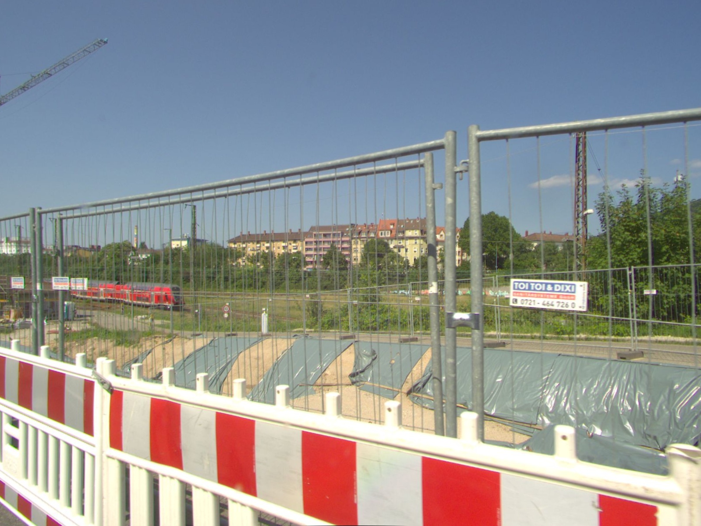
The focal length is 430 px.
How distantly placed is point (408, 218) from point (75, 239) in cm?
265

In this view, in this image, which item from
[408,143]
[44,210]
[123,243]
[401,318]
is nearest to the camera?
[408,143]

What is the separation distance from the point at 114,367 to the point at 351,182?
1022 inches

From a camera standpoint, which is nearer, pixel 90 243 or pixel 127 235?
pixel 127 235

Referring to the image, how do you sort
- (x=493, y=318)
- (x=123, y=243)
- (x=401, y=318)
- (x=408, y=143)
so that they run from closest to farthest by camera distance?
(x=408, y=143) → (x=123, y=243) → (x=493, y=318) → (x=401, y=318)

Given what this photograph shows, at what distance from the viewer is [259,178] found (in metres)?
2.15

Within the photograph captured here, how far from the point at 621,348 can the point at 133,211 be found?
495 inches

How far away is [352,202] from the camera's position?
2.15 meters

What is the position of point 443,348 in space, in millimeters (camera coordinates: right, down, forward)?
(2731, 2405, 12580)

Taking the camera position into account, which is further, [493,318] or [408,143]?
[493,318]

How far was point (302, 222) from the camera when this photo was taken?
225 centimetres

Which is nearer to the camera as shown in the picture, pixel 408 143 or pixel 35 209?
pixel 408 143

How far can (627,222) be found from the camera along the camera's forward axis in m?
15.2

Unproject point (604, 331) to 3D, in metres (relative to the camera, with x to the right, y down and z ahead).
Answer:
(8.48, 2.19, 14.34)

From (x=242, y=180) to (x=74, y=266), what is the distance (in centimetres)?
208

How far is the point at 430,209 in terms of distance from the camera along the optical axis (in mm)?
1897

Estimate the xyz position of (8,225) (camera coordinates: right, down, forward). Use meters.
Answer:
(-3.03, -0.32, 3.82)

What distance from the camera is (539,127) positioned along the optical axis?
1.43 metres

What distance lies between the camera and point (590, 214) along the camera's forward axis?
24298 millimetres

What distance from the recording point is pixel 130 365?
22.7 m

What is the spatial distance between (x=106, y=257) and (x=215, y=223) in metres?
1.10

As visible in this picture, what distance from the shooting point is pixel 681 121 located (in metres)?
1.15

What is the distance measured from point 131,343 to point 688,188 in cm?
2846
